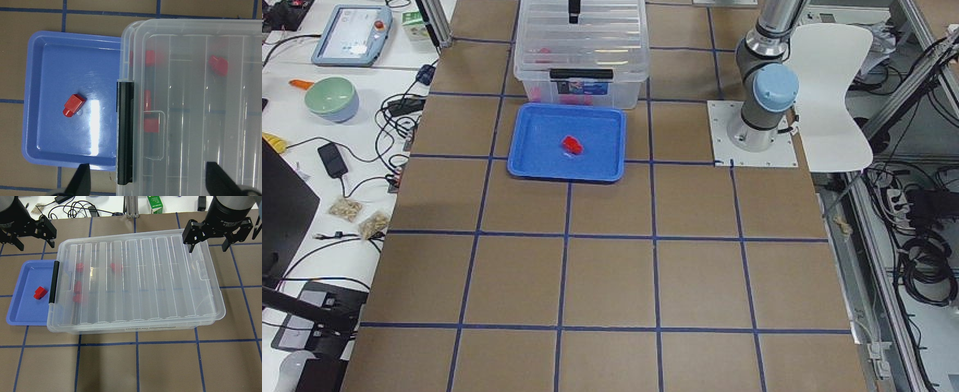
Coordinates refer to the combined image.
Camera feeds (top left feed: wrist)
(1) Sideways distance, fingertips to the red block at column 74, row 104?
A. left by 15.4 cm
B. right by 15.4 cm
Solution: A
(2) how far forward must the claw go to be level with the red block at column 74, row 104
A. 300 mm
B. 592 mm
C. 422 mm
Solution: A
